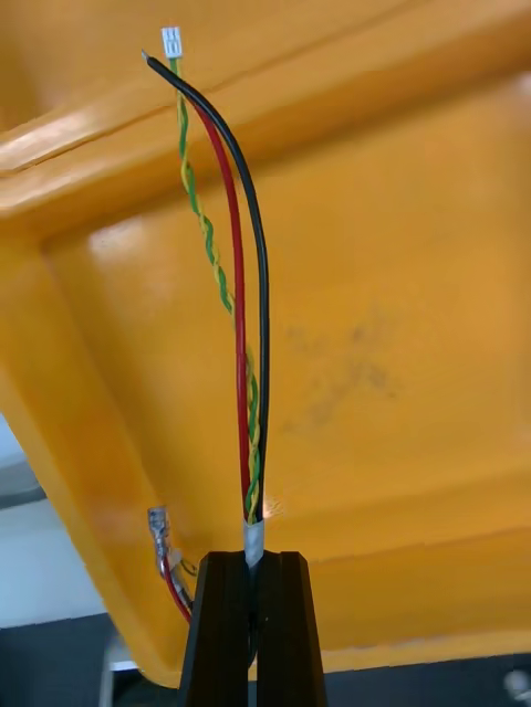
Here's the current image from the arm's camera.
For point <206, 200> versus point <112, 703>, closer to the camera is point <206, 200>.
Point <457, 120> is farther from the camera than point <366, 43> by 5.9cm.
In this photo, of point <193, 80> and point <170, 298>, the one closer to the camera is point <193, 80>.
Looking through the camera, point <429, 198> is about 22.4cm away.
The actual distance between point <457, 120> and point <206, 200> is close to 13.2cm.
